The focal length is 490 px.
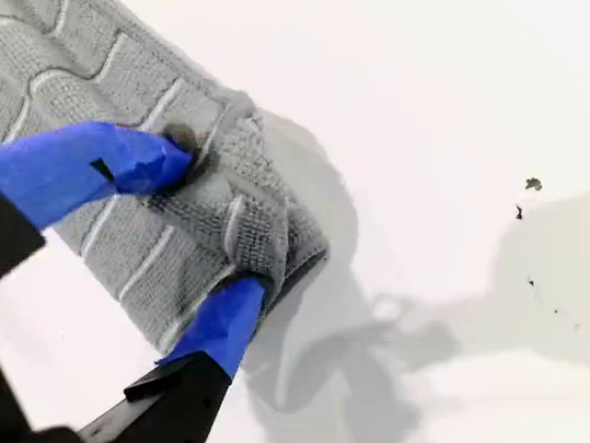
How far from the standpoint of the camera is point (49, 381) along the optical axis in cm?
22.2

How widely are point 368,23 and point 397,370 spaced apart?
11.2 centimetres

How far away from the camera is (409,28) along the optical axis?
0.143 meters

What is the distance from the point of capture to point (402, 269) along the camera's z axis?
16.3 cm

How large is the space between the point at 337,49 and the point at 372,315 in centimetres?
8.7

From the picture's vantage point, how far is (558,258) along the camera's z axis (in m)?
0.144

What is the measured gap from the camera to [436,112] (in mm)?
146

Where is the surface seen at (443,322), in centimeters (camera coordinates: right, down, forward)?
(4.9, 3.3, 16.2)

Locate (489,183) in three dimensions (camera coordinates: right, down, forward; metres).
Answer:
(0.057, -0.011, 0.146)

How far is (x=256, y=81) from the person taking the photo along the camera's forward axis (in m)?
0.165

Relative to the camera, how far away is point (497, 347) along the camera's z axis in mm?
157

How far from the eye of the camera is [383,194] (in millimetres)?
159

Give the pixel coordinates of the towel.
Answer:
[72,72]

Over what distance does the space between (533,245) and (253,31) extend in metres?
0.109

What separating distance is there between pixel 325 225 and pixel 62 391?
0.478ft
